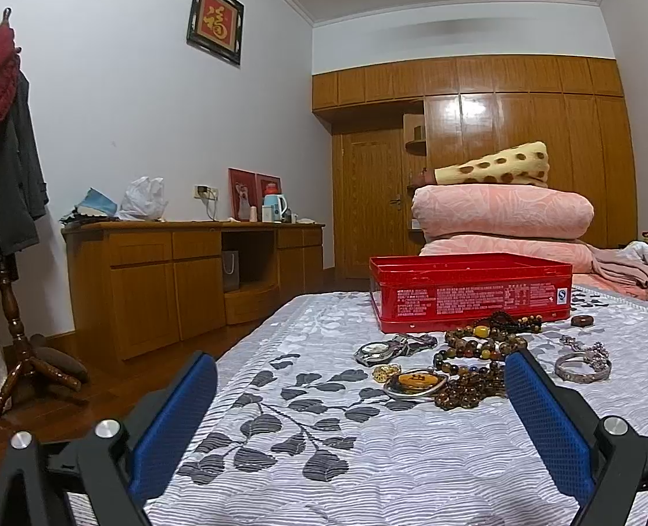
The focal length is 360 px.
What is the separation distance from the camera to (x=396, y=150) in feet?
13.22

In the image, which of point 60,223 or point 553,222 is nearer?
point 553,222

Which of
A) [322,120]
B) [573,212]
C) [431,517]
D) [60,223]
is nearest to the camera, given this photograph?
[431,517]

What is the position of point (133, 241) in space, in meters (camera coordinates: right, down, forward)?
(-0.870, -0.088, 1.464)

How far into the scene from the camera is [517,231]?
3.502 feet

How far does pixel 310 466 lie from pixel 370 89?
13.452 ft

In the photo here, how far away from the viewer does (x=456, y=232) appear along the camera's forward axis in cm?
117.5

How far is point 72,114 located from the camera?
4.716 ft

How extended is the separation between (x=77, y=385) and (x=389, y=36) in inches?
169.86

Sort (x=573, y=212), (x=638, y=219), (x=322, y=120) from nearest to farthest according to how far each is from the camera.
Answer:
(x=573, y=212)
(x=638, y=219)
(x=322, y=120)

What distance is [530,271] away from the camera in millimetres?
364

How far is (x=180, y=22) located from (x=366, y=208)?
2.96 m

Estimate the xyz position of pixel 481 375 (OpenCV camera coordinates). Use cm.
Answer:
(11.2, 8.3, 23.1)

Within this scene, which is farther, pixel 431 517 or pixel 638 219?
pixel 638 219

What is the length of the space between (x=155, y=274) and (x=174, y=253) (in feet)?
0.53

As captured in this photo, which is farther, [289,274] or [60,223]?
[289,274]

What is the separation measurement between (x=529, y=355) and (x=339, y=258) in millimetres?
4393

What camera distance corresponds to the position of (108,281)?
135.8cm

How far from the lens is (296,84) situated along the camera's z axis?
3.60 meters

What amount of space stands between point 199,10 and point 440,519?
307.2 cm

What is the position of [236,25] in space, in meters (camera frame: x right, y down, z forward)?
(-0.830, -2.061, 2.574)

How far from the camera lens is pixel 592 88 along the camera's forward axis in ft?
8.67

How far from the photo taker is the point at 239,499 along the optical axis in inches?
4.95
